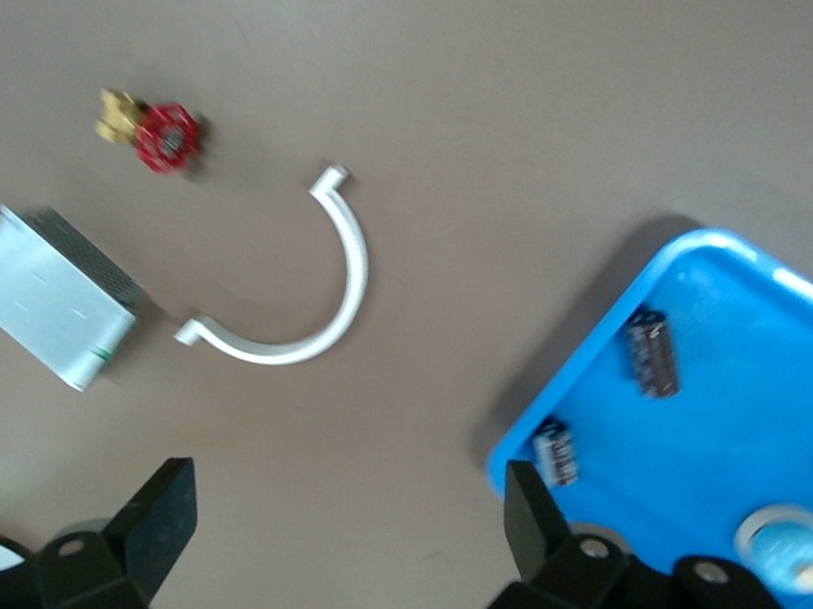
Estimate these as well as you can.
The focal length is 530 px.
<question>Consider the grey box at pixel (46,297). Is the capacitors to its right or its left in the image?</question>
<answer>Right</answer>
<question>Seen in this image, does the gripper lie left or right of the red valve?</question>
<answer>Right</answer>
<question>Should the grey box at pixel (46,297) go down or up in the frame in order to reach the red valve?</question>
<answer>Up</answer>
